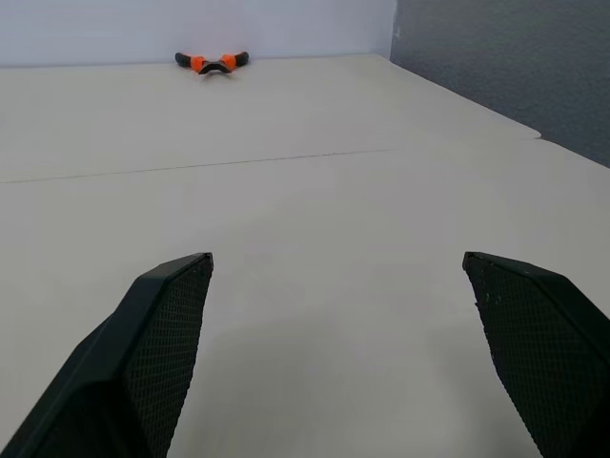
How much distance separates the camera from the spot at pixel (190, 80)? A rough figure will do. Don't use digits. -> Fifty-one centimetres
I want to know how far the spot at pixel (563, 316) is from the camera. A rough figure will do. Don't use digits. -> Six centimetres
Camera distance of the spot at pixel (169, 330)? A rough figure will do. Don't use digits. -> Seven centimetres
